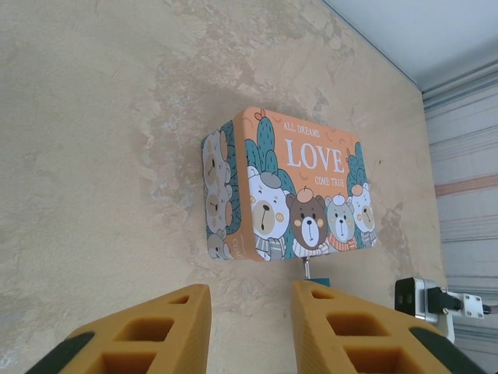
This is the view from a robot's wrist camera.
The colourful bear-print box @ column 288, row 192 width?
12.9 centimetres

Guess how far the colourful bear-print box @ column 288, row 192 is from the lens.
26.4 centimetres

